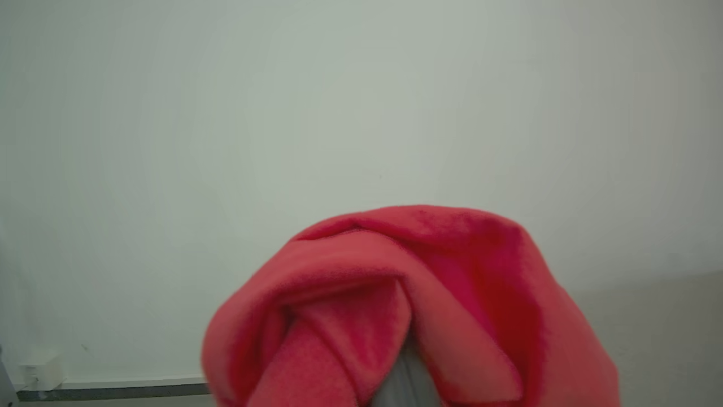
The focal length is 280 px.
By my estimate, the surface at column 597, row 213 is 735 millimetres from the camera.
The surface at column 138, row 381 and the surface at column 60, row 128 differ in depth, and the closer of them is the surface at column 60, row 128.
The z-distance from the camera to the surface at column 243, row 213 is 721 millimetres.
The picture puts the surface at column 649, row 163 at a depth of 705 millimetres.
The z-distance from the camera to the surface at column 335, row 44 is 638 millimetres.
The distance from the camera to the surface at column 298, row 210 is 723 millimetres.
